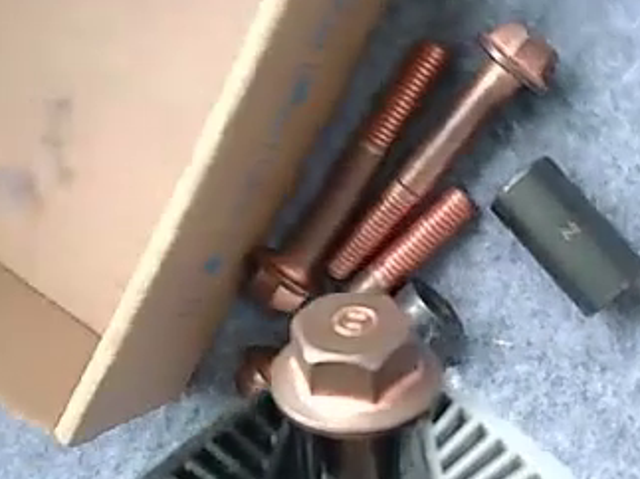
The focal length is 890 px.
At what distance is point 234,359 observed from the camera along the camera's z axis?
9.45 inches

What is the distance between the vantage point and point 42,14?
250 millimetres

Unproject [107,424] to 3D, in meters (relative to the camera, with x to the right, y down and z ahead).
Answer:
(-0.049, 0.043, 0.209)

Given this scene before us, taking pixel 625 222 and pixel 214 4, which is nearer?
pixel 625 222

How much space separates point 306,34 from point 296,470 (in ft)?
0.32

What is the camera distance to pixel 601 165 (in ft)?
0.67

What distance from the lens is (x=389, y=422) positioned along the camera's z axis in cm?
11.5

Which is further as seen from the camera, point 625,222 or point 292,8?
point 625,222

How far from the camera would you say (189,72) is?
23.6cm

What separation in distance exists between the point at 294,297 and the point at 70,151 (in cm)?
7.9

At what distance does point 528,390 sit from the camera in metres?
0.21

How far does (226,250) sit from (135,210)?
0.145 feet

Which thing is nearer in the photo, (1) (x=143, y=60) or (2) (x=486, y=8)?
(2) (x=486, y=8)

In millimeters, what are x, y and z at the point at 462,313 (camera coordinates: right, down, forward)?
(35, 18, 217)

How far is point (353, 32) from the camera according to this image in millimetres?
205

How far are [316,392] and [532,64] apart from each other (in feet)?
0.34

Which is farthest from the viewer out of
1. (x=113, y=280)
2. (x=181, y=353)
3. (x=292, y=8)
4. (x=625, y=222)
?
(x=113, y=280)

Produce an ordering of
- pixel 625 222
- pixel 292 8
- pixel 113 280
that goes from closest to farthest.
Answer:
pixel 292 8 → pixel 625 222 → pixel 113 280

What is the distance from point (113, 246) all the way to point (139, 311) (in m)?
0.06

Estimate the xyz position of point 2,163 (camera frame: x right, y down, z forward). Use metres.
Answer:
(-0.088, -0.021, 0.258)

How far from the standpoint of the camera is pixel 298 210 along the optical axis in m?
0.23

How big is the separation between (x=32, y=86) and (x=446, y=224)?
12.2 centimetres

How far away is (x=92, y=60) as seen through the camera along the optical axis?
24.5 cm
